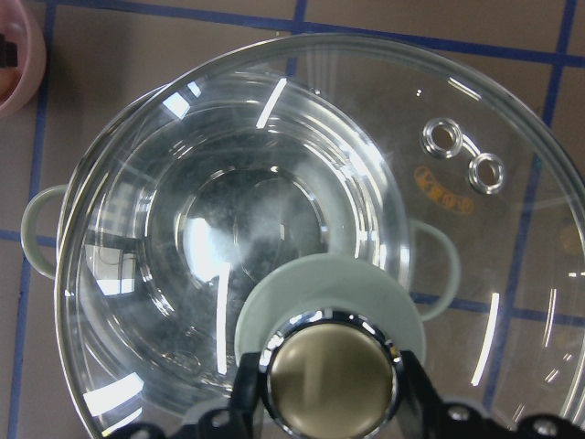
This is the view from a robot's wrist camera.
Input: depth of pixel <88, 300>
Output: 20.2 centimetres
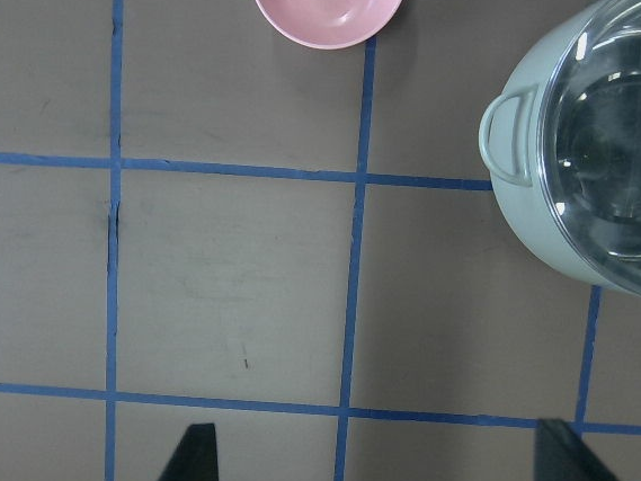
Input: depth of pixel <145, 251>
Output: 51.8 centimetres
